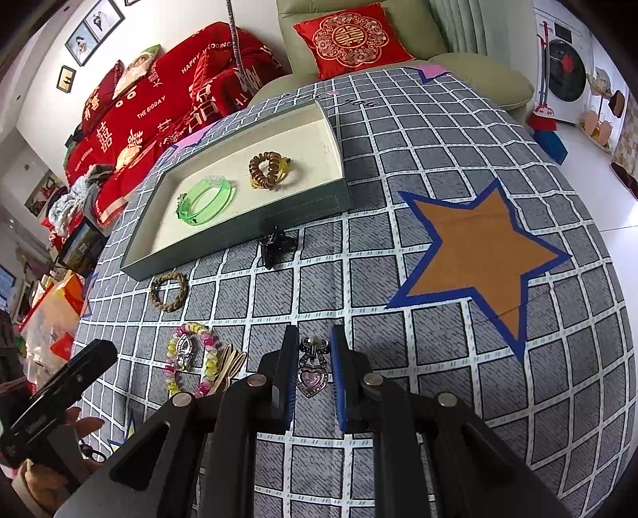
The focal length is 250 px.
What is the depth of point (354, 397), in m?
0.07
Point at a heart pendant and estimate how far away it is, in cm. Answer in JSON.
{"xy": [313, 373], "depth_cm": 11.5}
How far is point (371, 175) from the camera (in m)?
0.22
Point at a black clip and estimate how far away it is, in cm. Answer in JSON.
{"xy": [274, 243], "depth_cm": 19.1}
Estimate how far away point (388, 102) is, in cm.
29.0
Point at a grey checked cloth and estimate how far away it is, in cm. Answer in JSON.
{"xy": [398, 130], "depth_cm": 24.3}
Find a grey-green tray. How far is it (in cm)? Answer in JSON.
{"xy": [239, 235], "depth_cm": 21.6}
